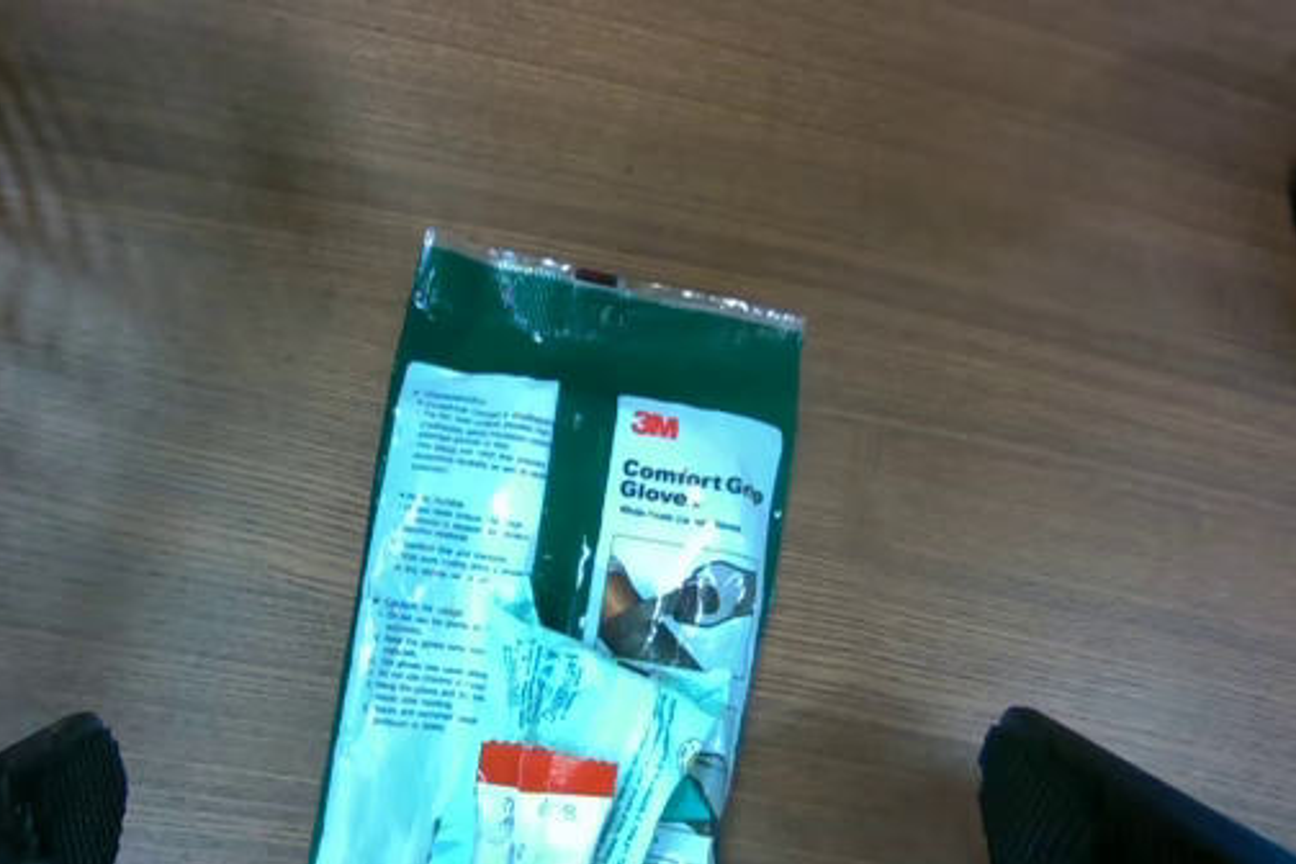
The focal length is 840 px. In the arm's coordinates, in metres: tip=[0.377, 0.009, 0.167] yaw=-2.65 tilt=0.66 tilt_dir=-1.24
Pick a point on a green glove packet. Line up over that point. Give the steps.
Green glove packet: pixel (595, 538)
Spot straight below the gripper: (490, 682)
Error right in the image ≈ 0.034 m
Error up in the image ≈ 0.043 m
Image right, in the arm's axes = (cos(yaw), sin(yaw)) = (cos(-2.65), sin(-2.65)) = (-0.882, -0.472)
Image up, in the arm's axes = (-sin(yaw), cos(yaw)) = (0.472, -0.882)
Move = error right × image right + error up × image up = 0.034 × (-0.882, -0.472) + 0.043 × (0.472, -0.882) = (-0.010, -0.054) m
Goal = tip + move = (0.377, 0.009) + (-0.010, -0.054) = (0.367, -0.045) m
Length of the move = √((-0.010)² + (-0.054)²) = 0.055 m
Lined up to begin with (within 0.02 m)? 0.055 ≥ 0.02, so no
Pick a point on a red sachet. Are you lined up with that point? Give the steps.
Red sachet: pixel (543, 824)
Spot straight below the gripper: (490, 682)
Error right in the image ≈ 0.012 m
Error up in the image ≈ -0.031 m
Image right, in the arm's axes = (cos(yaw), sin(yaw)) = (cos(-2.65), sin(-2.65)) = (-0.882, -0.472)
Image up, in the arm's axes = (-sin(yaw), cos(yaw)) = (0.472, -0.882)
Move = error right × image right + error up × image up = 0.012 × (-0.882, -0.472) + (-0.031) × (0.472, -0.882) = (-0.025, 0.022) m
Goal = tip + move = (0.377, 0.009) + (-0.025, 0.022) = (0.352, 0.031) m
Length of the move = √((-0.025)² + 0.022²) = 0.033 m
Lined up (within 0.02 m)? 0.033 ≥ 0.02, so no
